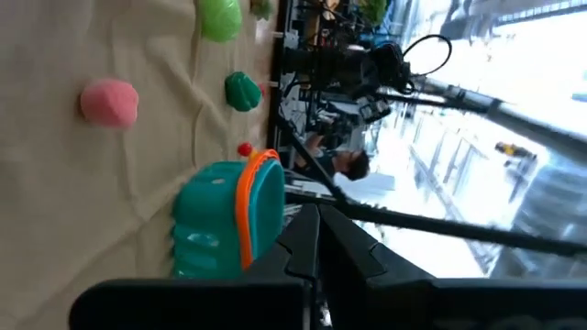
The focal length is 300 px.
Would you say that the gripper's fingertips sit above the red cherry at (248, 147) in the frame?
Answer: No.
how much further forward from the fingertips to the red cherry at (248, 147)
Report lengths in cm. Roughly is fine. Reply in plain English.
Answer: Looking down the gripper's axis, the fingertips are behind the red cherry at (248, 147) by 41 cm.
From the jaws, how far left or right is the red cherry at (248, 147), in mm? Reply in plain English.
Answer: Relative to the jaws, the side-to-side position of the red cherry at (248, 147) is 95 mm to the left.
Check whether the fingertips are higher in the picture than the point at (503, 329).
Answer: Yes.
